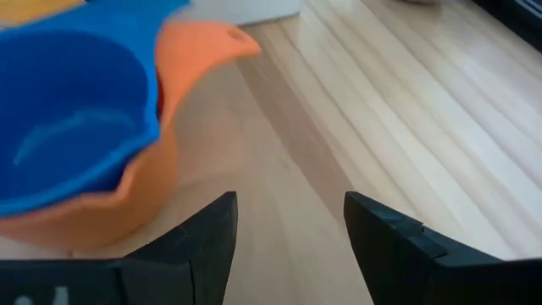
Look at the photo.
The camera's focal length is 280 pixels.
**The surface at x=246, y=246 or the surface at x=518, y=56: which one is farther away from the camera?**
the surface at x=518, y=56

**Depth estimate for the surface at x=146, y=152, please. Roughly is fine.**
10 centimetres

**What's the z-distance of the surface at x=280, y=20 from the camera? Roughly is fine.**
23 centimetres

